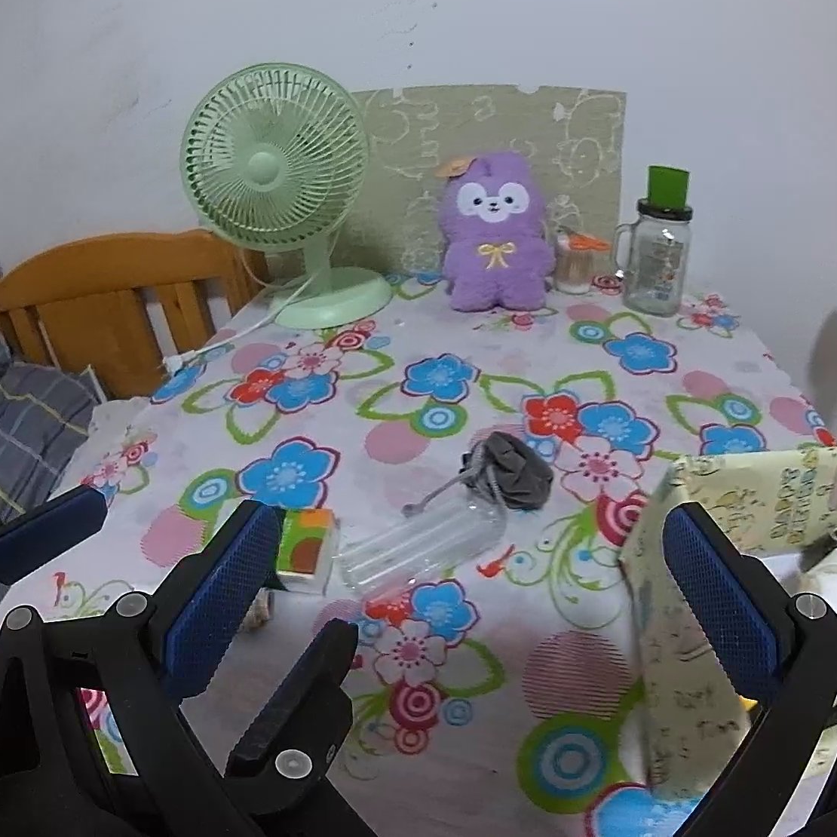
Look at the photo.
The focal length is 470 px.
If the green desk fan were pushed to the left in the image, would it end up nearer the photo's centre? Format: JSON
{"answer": "no"}
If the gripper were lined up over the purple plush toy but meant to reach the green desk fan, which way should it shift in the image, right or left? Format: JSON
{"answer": "left"}
